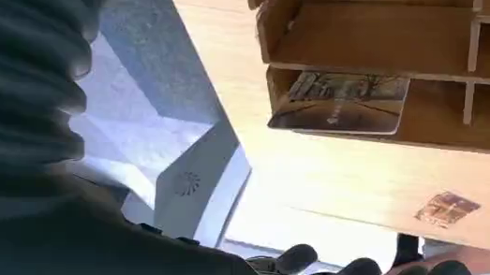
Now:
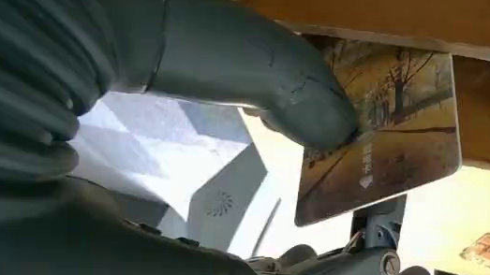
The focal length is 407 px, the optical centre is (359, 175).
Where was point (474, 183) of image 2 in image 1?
[423, 151]
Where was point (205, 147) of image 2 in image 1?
[167, 128]
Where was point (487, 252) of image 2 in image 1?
[438, 212]
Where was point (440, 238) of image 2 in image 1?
[398, 202]
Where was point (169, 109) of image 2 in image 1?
[126, 91]
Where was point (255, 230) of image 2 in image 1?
[223, 209]
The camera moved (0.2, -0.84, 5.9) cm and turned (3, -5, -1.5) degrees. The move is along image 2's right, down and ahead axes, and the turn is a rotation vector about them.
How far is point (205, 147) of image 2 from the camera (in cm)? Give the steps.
In image 1: (167, 128)
Lens distortion: small
With the camera's turn undone = (167, 128) rotated by (-3, 5, 1.5) degrees = (211, 146)
Parallax in x = 211 - 205 = 6 px, too small to triangulate
Depth by eye ≈ 214.2 cm
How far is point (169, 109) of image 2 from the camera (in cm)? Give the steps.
In image 1: (126, 91)
Lens distortion: small
With the camera's turn undone = (126, 91) rotated by (-3, 5, 1.5) degrees = (175, 111)
Parallax in x = 175 - 169 = 6 px, too small to triangulate
Depth by eye ≈ 192.7 cm
